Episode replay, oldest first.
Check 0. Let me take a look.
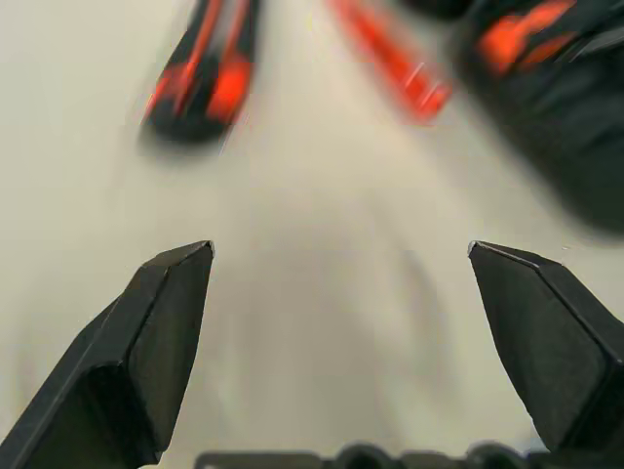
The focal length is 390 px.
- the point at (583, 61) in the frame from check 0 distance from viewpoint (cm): 19.0
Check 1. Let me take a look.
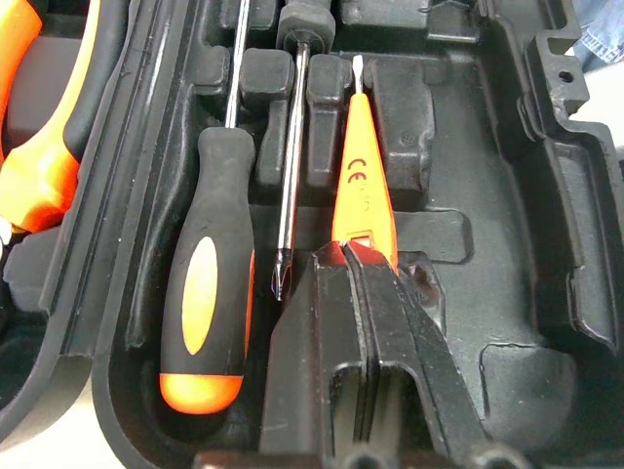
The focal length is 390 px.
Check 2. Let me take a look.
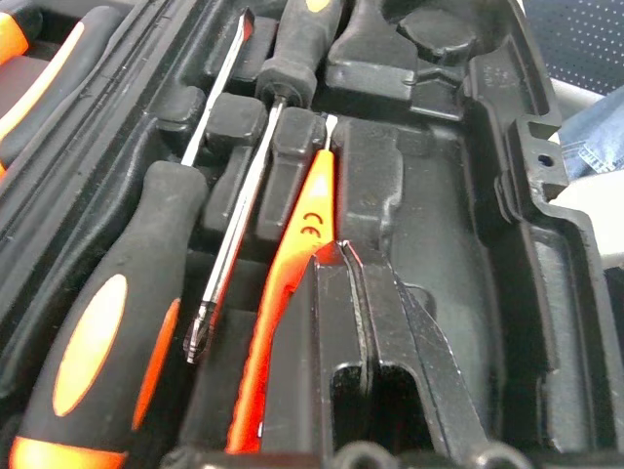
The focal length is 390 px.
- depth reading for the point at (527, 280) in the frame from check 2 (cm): 10.7
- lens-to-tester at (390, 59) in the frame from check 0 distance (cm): 18.6
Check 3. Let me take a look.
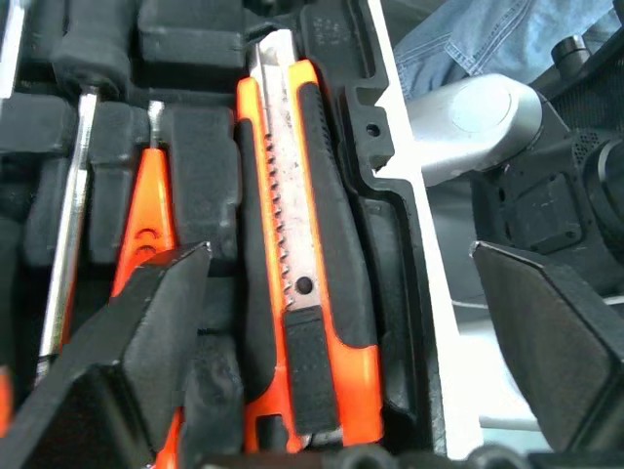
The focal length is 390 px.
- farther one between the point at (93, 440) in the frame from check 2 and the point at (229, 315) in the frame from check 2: point at (229, 315) in the frame from check 2
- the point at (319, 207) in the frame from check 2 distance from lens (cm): 11.1
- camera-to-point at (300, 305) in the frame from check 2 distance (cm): 7.0
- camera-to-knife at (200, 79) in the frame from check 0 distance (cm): 16.6
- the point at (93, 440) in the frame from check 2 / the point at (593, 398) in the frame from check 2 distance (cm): 10.7
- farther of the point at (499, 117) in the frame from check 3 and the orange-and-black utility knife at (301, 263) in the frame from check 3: point at (499, 117) in the frame from check 3
